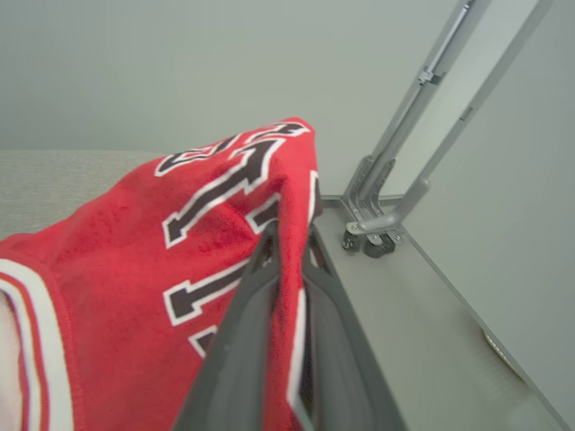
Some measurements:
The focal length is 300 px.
<question>The surface at x=99, y=63 or the cushion at pixel x=2, y=180: which one is farther away from the camera?</question>
<answer>The surface at x=99, y=63.</answer>
<question>The surface at x=217, y=41 or the surface at x=111, y=172: which one is farther away from the camera?</question>
<answer>The surface at x=217, y=41.</answer>
<question>The surface at x=115, y=61 or the surface at x=123, y=130: which one is farther away from the camera?</question>
<answer>The surface at x=123, y=130.</answer>
<question>The surface at x=39, y=133 or the surface at x=308, y=79: which one is farther away from the camera?</question>
<answer>The surface at x=308, y=79.</answer>
<question>Let me check the distance from the surface at x=115, y=61 to the cushion at pixel x=2, y=180. Measure in centimeters.</question>
<answer>34.8 centimetres.</answer>
<question>I'm wondering how far the surface at x=111, y=172 is from the surface at x=308, y=79. Measure in centimeters.</question>
<answer>50.9 centimetres.</answer>
